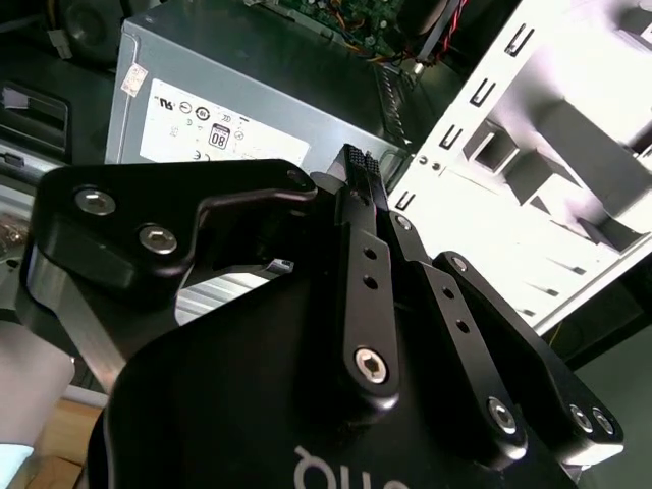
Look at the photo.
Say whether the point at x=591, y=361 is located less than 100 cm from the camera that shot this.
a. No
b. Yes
a
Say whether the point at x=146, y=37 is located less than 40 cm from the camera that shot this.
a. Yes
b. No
a
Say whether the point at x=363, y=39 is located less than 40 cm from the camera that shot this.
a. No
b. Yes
b
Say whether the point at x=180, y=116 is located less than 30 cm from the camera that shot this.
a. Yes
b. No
a
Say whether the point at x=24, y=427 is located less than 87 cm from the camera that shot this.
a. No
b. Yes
b
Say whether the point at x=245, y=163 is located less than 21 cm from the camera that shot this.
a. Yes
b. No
a
